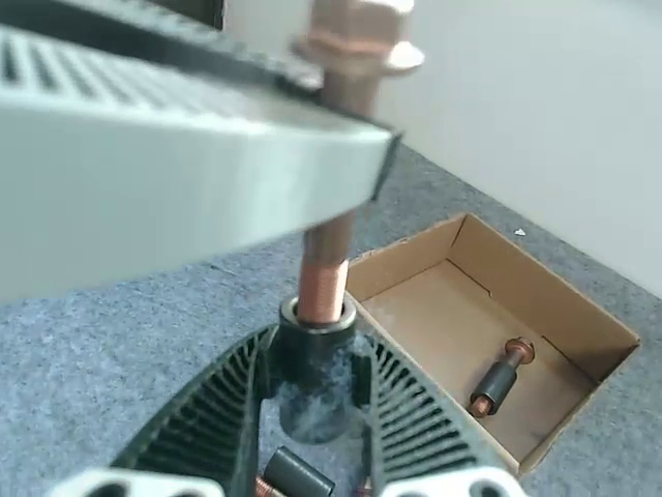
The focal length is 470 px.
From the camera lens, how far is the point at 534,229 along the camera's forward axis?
1.573ft

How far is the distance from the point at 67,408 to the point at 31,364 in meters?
0.039

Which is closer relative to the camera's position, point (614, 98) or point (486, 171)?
point (614, 98)

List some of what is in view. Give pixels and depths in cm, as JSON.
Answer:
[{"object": "sleeve", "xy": [313, 399], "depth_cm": 11.5}]

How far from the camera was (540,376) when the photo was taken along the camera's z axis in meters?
0.333

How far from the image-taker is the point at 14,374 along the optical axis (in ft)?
0.865

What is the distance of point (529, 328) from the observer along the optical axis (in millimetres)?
366

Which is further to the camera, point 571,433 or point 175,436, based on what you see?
point 571,433

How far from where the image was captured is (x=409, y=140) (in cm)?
56.2

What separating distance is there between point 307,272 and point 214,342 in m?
0.221

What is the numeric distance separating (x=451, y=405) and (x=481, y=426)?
22.5 cm

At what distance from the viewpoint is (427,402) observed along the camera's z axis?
95mm

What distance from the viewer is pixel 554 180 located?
461mm

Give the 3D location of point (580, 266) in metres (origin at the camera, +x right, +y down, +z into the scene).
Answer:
(0.226, 0.017, 0.446)

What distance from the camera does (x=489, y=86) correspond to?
18.54 inches

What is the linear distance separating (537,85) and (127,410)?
42.7 cm

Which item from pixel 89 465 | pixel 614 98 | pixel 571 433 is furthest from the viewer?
pixel 614 98

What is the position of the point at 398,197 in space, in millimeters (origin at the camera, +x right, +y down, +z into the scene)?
(57, -53, 479)
